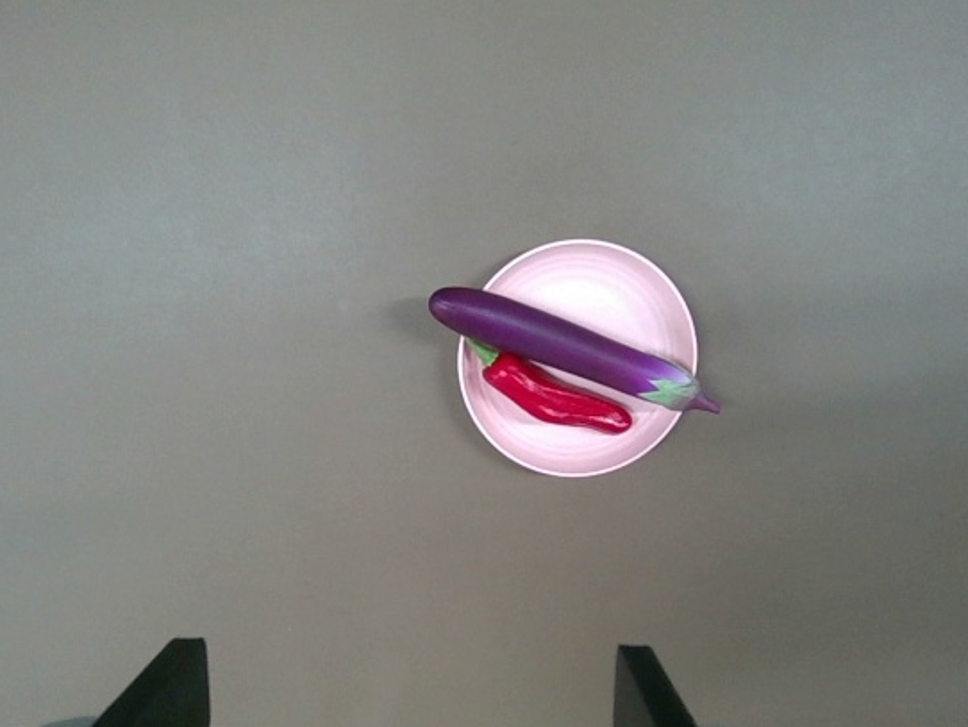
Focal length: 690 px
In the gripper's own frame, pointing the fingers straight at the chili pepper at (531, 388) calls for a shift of 7.1 centimeters right and 5.6 centimeters up.
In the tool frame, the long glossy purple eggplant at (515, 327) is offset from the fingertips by 5.5 centimeters right, 10.3 centimeters up and 37.7 centimeters forward.
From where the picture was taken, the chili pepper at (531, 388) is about 56.1 centimeters away.
